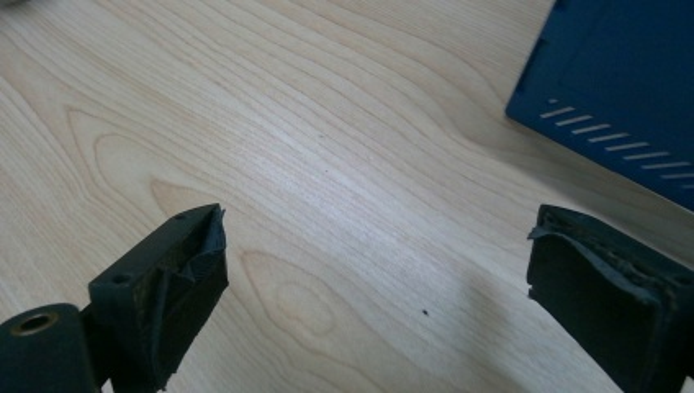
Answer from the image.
Question: The spot at pixel (455,56) from the spot at pixel (35,202), distance (centimetres)? Return JSON.
Answer: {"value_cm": 20.6}

Question: What distance separates the spot at pixel (544,158) from the camera (centimetres)? Return JSON.
Answer: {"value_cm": 14.4}

Question: Estimate depth: the spot at pixel (452,148). Answer in centimetres. Return JSON.
Answer: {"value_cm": 15.0}

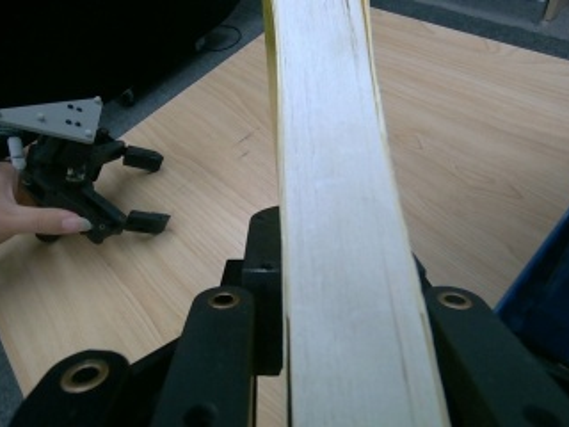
Question: The spot at pixel (386,32) from the spot at pixel (301,226), distance (centimetres)? Return JSON.
Answer: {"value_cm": 51.0}

Question: What distance separates the spot at pixel (32,137) from the camera (centimetres)? Return JSON.
Answer: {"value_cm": 32.9}

Question: Estimate depth: the spot at pixel (386,32). Answer in centimetres. Return JSON.
Answer: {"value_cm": 50.3}

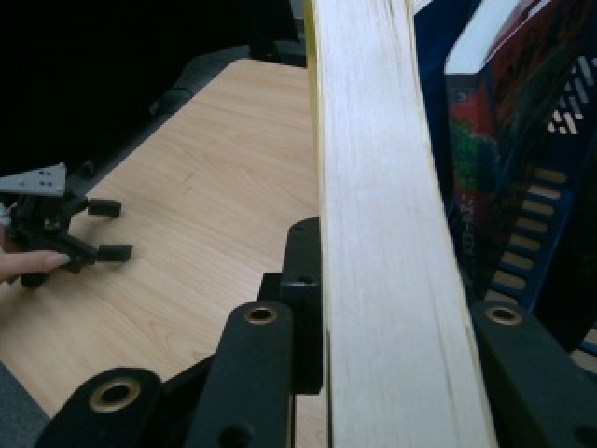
Question: The spot at pixel (12,241) from the spot at pixel (68,208), distance (centimetres)? Return JSON.
Answer: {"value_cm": 7.3}

Question: What distance separates the spot at pixel (17,314) from the camera (centimetres)? Return JSON.
Answer: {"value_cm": 53.0}

Question: Estimate depth: the spot at pixel (94,193). Answer in centimetres. Return JSON.
Answer: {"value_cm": 64.4}

